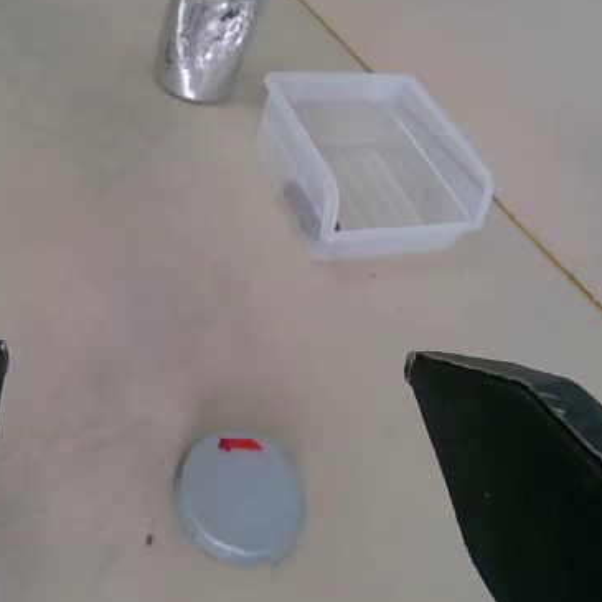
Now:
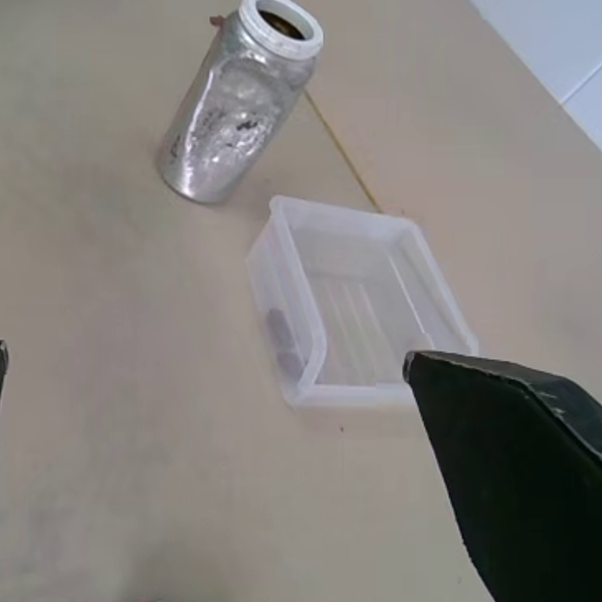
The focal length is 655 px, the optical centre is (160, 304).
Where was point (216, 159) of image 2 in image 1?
[209, 55]
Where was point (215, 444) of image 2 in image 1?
[251, 303]
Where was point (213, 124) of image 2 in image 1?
[198, 21]
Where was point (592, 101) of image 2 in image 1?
out of view
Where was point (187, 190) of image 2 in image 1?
[188, 93]
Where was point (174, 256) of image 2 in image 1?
[185, 152]
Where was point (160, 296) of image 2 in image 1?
[178, 187]
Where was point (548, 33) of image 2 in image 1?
out of view
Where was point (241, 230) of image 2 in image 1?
[246, 120]
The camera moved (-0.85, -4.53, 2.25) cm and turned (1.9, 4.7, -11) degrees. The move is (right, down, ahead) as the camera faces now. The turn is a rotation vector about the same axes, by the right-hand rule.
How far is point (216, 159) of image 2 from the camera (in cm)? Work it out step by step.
Match in image 1: (209, 55)
Lens distortion: small
Without the rotation = (209, 55) rotated by (-1.9, -4.7, 11) degrees = (199, 89)
Shift in y = 89 − 159 = -70 px
Pixels from centre = 89 − 304 = -215 px
Depth = (focal length × move down − pixels from centre × move ahead) ÷ shift = (655 × (-4.53) − (-215) × 2.25) ÷ (-70) = (-2967.15 − (-483.75)) ÷ (-70) = -2483.4 ÷ (-70) = 35.5 cm
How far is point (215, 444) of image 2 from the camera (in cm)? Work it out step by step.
Match in image 1: (251, 303)
Lens distortion: small
Without the rotation = (251, 303) rotated by (-1.9, -4.7, 11) degrees = (194, 337)
Shift in y = 337 − 444 = -107 px
Pixels from centre = 337 − 304 = 33 px
Depth = (focal length × move down − pixels from centre × move ahead) ÷ shift = (655 × (-4.53) − 33 × 2.25) ÷ (-107) = (-2967.15 − 74.25) ÷ (-107) = -3041.4 ÷ (-107) = 28.4 cm
